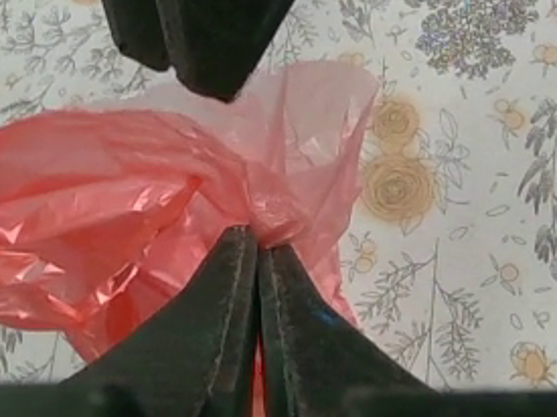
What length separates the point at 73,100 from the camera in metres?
0.516

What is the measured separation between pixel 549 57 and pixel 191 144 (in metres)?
0.361

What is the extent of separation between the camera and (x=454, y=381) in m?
0.412

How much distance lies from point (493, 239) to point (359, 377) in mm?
366

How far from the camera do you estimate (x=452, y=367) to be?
16.31 inches

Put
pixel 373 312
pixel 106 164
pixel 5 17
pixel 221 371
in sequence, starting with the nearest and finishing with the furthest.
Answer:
pixel 221 371
pixel 106 164
pixel 373 312
pixel 5 17

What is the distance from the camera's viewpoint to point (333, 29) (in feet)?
1.625

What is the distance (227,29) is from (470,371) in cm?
31.2

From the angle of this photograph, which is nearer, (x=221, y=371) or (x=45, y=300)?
(x=221, y=371)

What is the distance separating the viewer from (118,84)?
20.22 inches

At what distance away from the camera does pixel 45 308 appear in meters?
0.156

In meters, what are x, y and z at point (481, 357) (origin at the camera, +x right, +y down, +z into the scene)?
(0.103, 0.076, 0.413)

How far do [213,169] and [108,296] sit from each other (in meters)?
0.032

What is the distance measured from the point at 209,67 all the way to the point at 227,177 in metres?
0.022

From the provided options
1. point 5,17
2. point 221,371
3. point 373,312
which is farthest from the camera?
point 5,17

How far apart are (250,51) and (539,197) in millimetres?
324

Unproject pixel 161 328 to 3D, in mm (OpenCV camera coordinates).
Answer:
(-14, 14, 96)

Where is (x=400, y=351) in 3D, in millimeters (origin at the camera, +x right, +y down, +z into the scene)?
(63, 74, 422)

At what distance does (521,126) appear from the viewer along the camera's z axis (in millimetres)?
450

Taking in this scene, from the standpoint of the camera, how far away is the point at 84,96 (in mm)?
516

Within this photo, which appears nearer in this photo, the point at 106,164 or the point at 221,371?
the point at 221,371

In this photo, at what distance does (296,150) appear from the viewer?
0.151 metres
